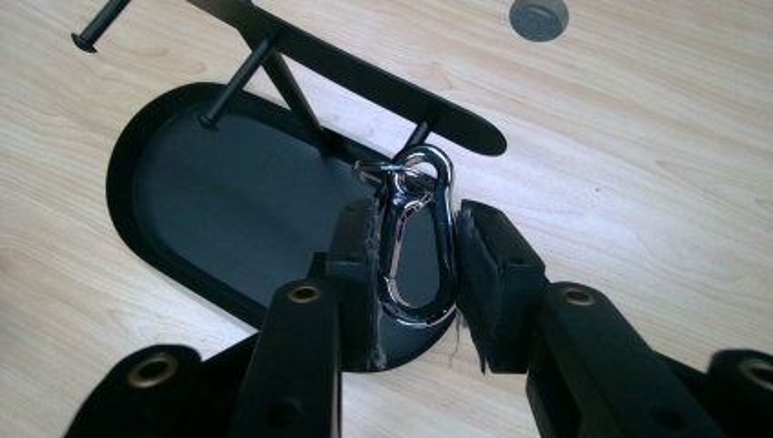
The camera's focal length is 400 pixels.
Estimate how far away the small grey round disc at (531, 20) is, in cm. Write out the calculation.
Real size ≈ 4.9 cm
Edge pixels: (509, 20), (567, 20)
Size in the image = 567 - 509 = 58 px
Distance = focal length · real size / size in the image = 400 · 4.9 / 58 = 33.8 cm
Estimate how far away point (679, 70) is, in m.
0.320
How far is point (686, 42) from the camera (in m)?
0.324
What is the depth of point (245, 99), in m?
0.333
